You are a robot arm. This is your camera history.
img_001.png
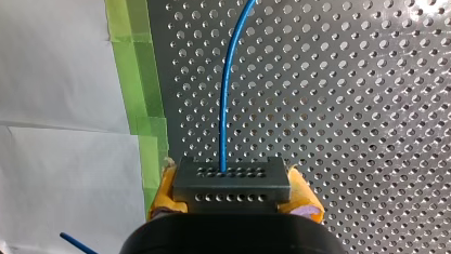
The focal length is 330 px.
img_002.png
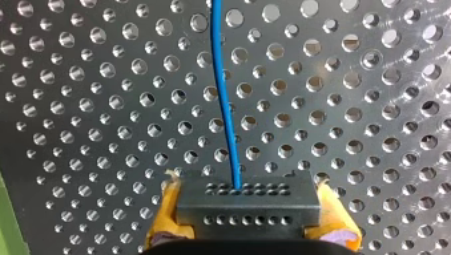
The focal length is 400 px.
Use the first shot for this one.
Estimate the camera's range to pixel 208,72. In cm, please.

about 38.6 cm

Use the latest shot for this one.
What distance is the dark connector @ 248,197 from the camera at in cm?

about 11.7 cm

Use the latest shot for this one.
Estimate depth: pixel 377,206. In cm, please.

about 24.3 cm

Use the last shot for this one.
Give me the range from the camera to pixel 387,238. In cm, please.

about 25.0 cm

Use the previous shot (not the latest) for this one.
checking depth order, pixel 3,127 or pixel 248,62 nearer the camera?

pixel 248,62

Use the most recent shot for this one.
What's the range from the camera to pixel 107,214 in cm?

about 28.3 cm

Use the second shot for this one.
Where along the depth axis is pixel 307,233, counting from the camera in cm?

about 11.3 cm

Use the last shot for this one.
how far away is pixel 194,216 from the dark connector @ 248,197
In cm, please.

about 1.6 cm

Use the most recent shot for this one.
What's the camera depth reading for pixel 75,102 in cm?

about 25.5 cm

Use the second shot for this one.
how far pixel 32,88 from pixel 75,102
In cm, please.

about 2.8 cm

